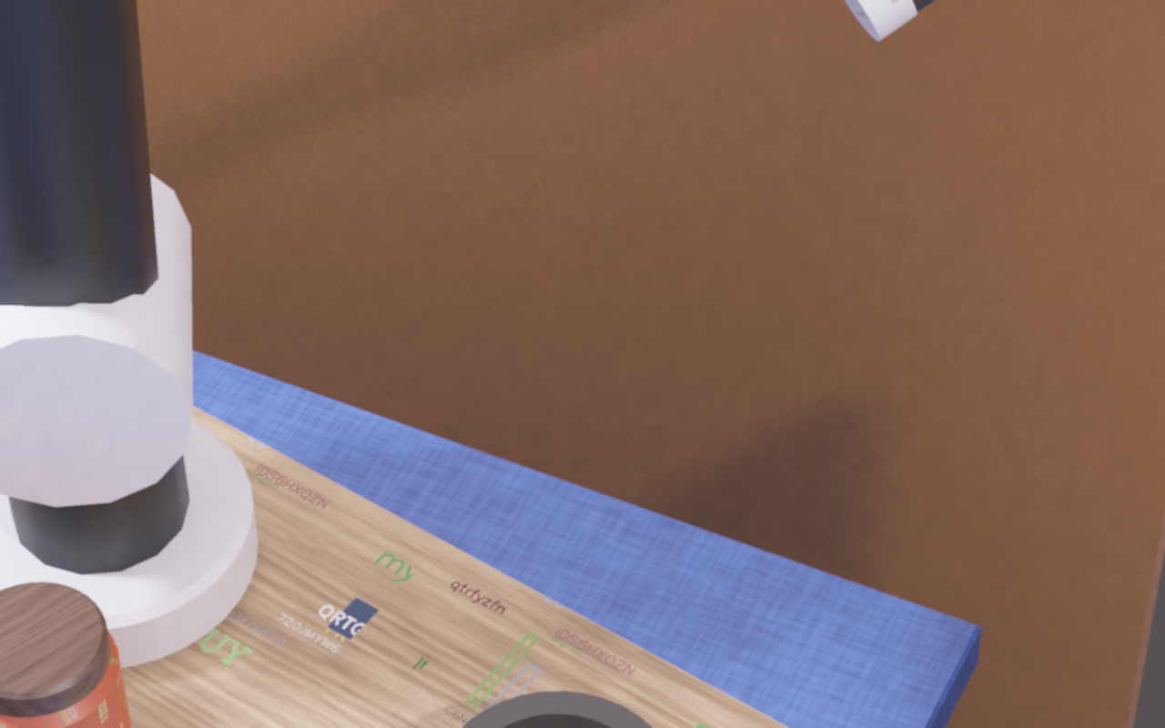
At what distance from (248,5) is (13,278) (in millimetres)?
577

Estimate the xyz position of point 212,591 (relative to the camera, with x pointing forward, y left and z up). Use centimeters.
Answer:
(142.1, 16.1, -9.9)

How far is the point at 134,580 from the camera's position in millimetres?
1415

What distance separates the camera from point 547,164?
5.974 ft

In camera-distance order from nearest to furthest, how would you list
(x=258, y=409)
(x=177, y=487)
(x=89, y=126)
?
(x=89, y=126) → (x=177, y=487) → (x=258, y=409)

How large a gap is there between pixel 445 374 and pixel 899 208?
0.38 meters

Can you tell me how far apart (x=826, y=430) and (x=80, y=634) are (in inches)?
26.83

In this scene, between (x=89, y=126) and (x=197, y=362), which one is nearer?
(x=89, y=126)

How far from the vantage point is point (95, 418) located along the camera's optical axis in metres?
1.32

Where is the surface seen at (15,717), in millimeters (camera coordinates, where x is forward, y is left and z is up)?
(1268, 220, -137)

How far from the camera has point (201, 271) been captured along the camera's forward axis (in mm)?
2028

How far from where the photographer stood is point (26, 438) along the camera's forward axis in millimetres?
1329

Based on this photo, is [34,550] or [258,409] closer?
[34,550]

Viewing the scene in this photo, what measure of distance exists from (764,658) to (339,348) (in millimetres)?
648

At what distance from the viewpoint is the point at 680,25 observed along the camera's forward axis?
1704 mm

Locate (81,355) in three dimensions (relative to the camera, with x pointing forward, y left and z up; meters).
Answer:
(1.298, 0.199, 0.003)

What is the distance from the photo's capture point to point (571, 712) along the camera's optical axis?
134.6 centimetres

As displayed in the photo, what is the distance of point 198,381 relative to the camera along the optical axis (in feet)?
5.08

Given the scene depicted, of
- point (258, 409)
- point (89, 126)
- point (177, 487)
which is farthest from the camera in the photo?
point (258, 409)

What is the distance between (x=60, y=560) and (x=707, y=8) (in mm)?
480

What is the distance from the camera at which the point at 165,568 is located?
1420 millimetres

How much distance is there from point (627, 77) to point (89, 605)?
56.7cm

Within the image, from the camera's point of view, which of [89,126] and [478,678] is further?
[478,678]
